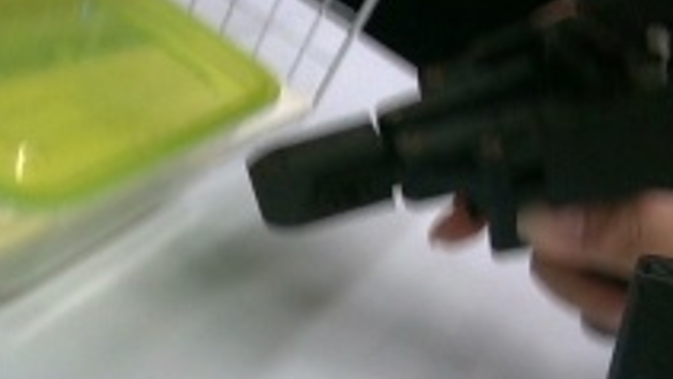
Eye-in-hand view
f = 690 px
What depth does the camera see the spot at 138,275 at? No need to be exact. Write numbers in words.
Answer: Ten inches.
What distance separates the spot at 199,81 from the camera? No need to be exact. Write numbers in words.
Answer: Ten inches.
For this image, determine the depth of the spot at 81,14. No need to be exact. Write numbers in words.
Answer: Ten inches.
